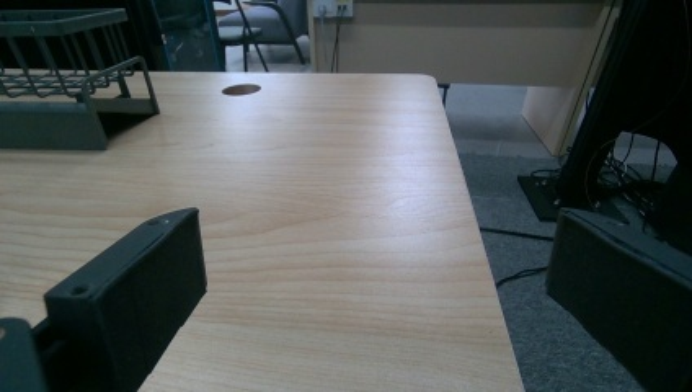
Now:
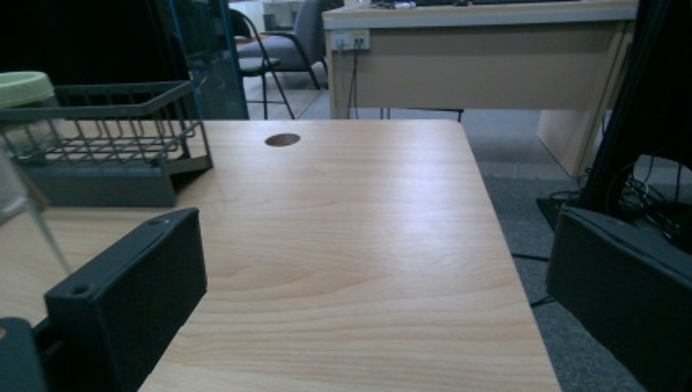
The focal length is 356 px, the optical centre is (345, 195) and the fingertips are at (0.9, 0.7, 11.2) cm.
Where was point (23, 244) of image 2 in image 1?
out of view
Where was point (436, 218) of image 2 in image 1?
[394, 162]
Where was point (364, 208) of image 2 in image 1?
[318, 152]
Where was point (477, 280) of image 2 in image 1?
[430, 221]
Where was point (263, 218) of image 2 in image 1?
[203, 160]
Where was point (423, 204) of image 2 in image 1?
[382, 150]
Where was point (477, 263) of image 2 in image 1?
[432, 206]
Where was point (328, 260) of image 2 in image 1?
[267, 201]
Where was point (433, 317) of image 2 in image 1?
[374, 258]
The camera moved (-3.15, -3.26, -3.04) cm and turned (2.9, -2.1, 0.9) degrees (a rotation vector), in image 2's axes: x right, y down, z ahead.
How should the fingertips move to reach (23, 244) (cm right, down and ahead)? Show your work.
In image 1: out of view, so can't triangulate
Depth ≈ 17.9 cm
Right of the camera = (x − centre x) × depth ÷ focal length = (23 − 345) × 17.9 ÷ 356 = -16.2 cm
Down from the camera = (y − centre y) × depth ÷ focal length = (244 − 195) × 17.9 ÷ 356 = 2.5 cm
From the fingertips = (right, down, depth) − fingertips = (-16.2, 2.5, 17.9) − (0.9, 0.7, 11.2) = (-17.1, 1.8, 6.7) cm
Is that point where the fingertips would close? no
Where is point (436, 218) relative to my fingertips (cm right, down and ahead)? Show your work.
In image 1: (394, 162)
Lens distortion: small
With the camera's turn undone = (394, 162) rotated by (-2.9, 2.1, -0.9) degrees = (407, 179)
Disparity in y = 179 − 218 = -39 px
Pixels from centre = 179 − 195 = -16 px
Depth = (focal length × move down − pixels from centre × move ahead) ÷ disparity = (356 × (-3.26) − (-16) × (-3.04)) ÷ (-39) = (-1160.56 − 48.64) ÷ (-39) = -1209.2 ÷ (-39) = 31.0 cm
Right of the camera = (x − centre x) × depth ÷ focal length = (436 − 345) × 31.0 ÷ 356 = 7.9 cm
Down from the camera = (y − centre y) × depth ÷ focal length = (218 − 195) × 31.0 ÷ 356 = 2.0 cm
From the fingertips = (right, down, depth) − fingertips = (7.9, 2.0, 31.0) − (0.9, 0.7, 11.2) = (7.0, 1.3, 19.8) cm
Is that point where the fingertips would close? no
